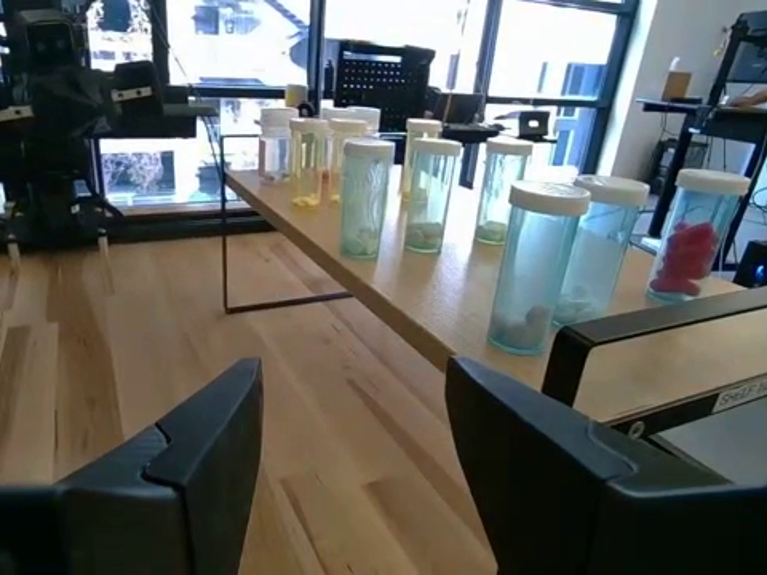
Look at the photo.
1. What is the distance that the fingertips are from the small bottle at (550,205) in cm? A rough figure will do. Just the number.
12
